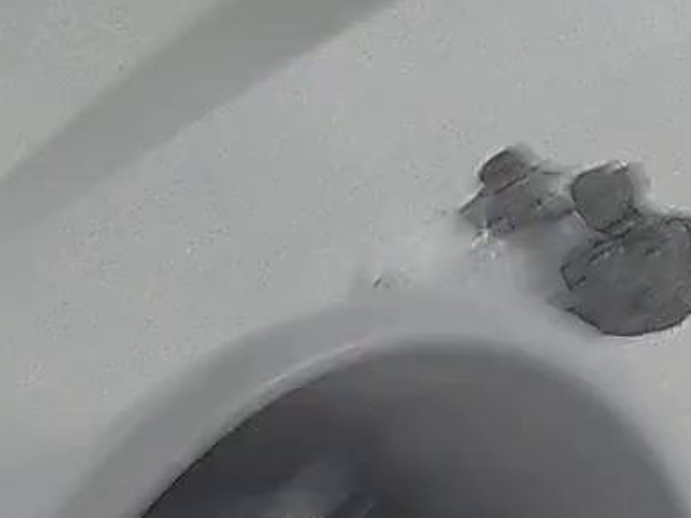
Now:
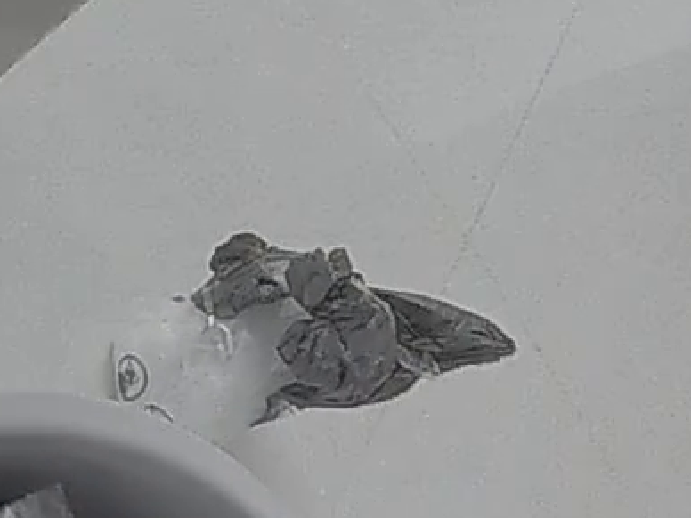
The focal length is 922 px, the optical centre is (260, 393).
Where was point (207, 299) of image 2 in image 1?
[474, 216]
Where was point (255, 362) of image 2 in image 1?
[530, 286]
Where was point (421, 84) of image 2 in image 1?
[647, 0]
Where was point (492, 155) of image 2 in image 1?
out of view
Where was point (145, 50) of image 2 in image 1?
out of view
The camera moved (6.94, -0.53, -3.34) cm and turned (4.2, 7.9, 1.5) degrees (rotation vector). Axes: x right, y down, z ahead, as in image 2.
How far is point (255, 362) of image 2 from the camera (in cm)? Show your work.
Same point in image 1: (530, 286)
Lens distortion: too large to triangulate
Estimated depth ≈ 47.3 cm
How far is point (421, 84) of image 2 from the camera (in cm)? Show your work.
Same point in image 1: (647, 0)
Lens distortion: too large to triangulate
Estimated depth ≈ 78.2 cm
